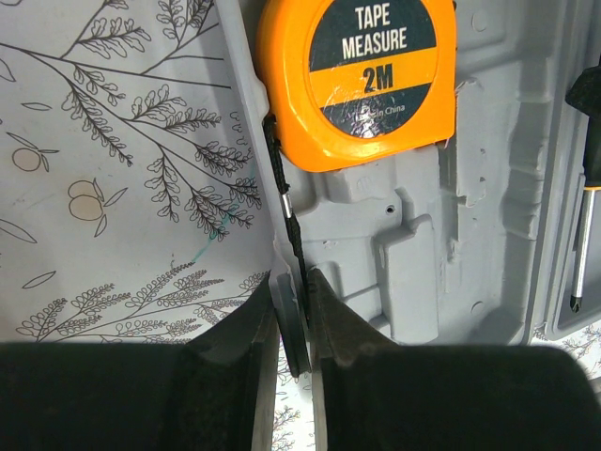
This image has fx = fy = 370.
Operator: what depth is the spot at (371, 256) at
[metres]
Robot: 0.148
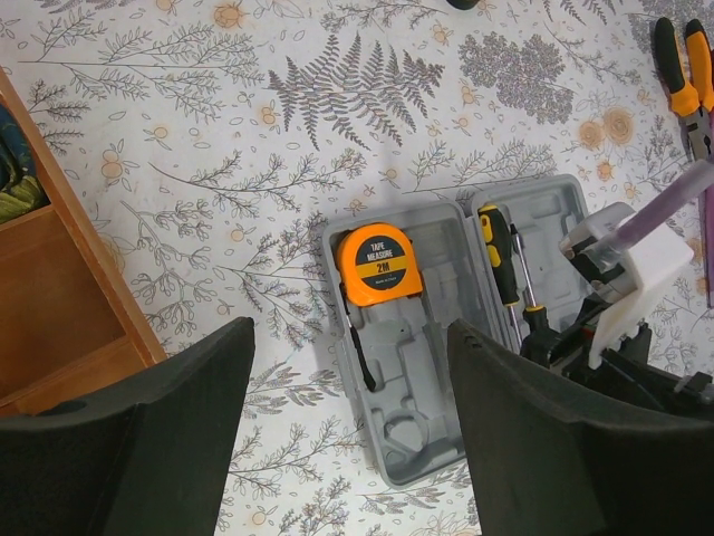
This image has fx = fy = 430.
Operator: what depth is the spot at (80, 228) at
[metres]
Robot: 0.245
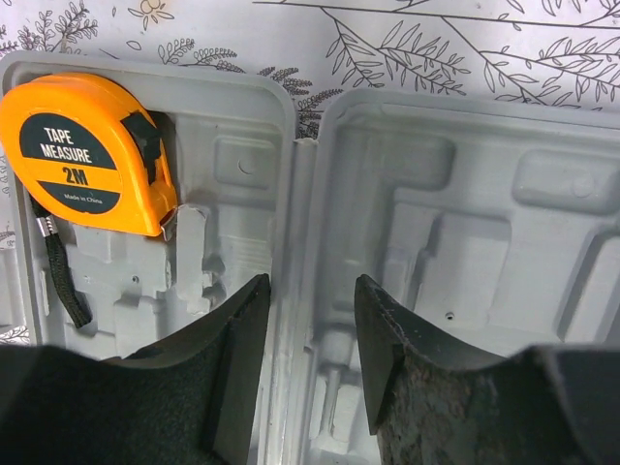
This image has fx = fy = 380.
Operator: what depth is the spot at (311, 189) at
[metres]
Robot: 0.139
